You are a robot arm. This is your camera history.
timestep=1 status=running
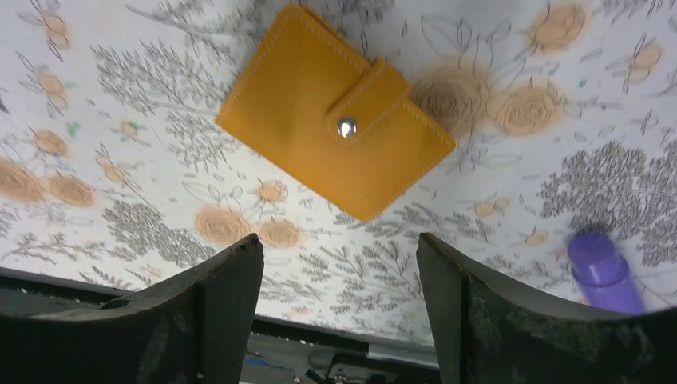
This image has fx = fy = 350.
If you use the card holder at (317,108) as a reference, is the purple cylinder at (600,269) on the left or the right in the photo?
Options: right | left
right
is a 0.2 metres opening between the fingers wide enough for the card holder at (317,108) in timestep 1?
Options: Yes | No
Yes
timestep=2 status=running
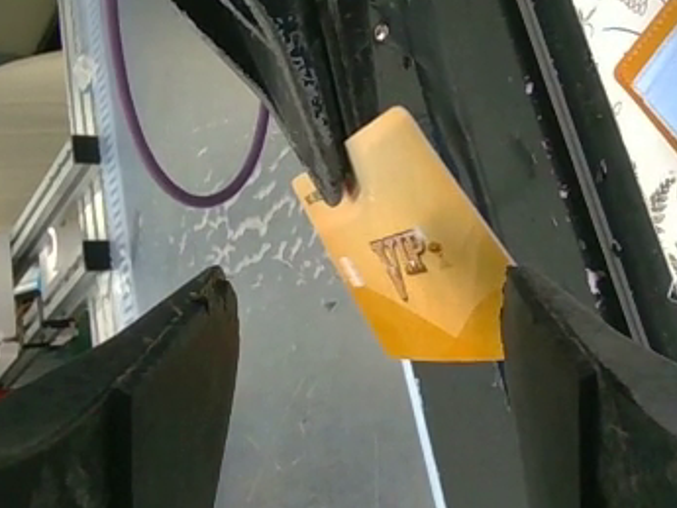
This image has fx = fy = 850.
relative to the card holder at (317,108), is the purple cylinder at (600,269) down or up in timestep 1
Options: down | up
down
